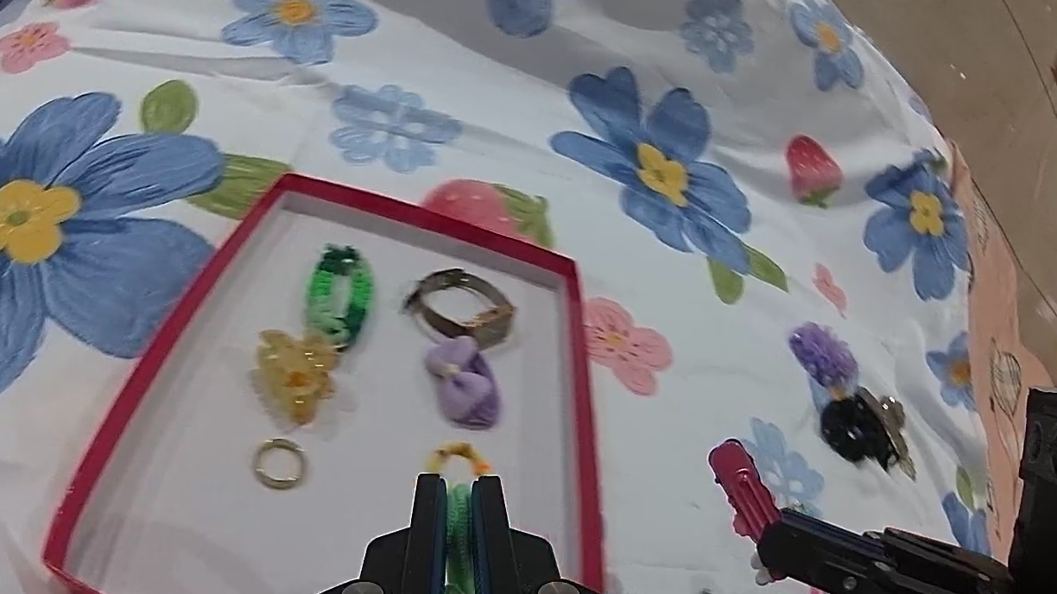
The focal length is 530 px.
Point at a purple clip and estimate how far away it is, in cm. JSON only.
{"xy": [468, 385], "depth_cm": 27.0}
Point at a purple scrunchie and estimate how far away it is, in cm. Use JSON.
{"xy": [822, 350], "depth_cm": 44.3}
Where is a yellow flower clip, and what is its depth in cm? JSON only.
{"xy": [295, 376], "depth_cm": 23.4}
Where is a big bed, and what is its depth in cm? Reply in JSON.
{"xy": [395, 74], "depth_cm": 44.7}
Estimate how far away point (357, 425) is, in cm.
25.4
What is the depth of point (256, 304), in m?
0.279
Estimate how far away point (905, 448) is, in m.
0.386
